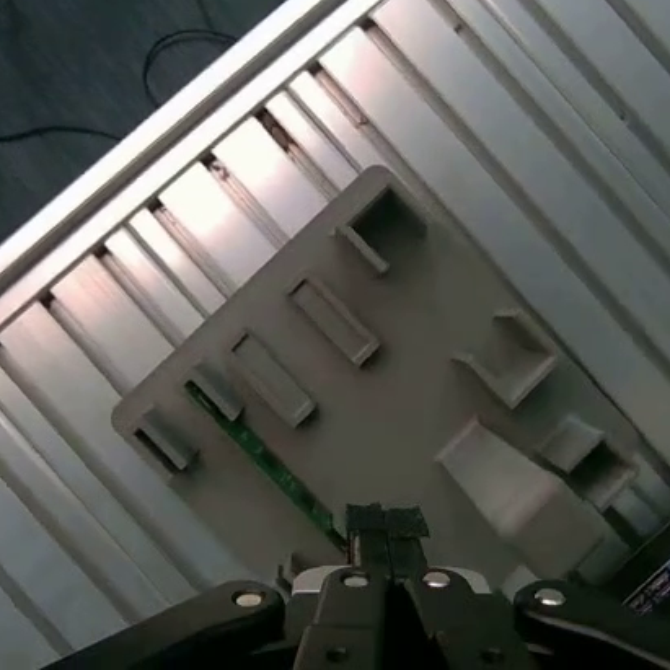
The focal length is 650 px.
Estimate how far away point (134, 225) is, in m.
0.362
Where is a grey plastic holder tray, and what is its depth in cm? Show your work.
Pixel: (380, 356)
Opposite edges: (245, 285), (513, 568)
Span in pixels = sqrt((513 - 245)^2 + (568 - 285)^2) = 390 px
Real span: about 21.6 cm
Distance from the camera = focal length * real span / span in pixels = 650 * 21.6 / 390 = 36.0 cm
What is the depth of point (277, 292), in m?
0.354
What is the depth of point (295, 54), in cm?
36.6
